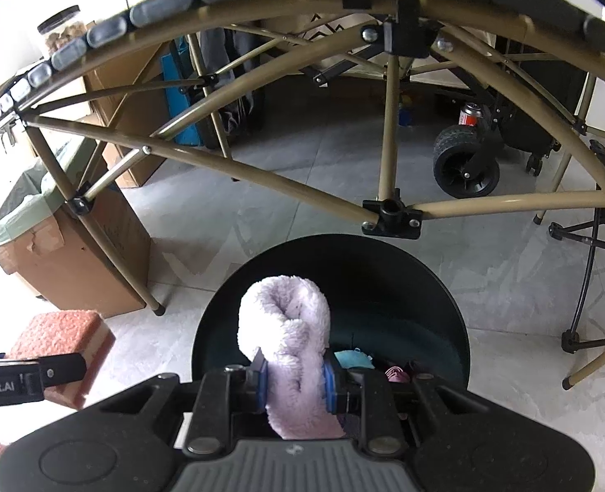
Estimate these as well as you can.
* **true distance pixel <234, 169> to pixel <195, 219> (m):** 0.57
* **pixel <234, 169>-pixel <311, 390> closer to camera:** pixel <311, 390>
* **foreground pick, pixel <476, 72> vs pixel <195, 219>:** pixel <476, 72>
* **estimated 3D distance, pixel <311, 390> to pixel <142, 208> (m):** 0.88
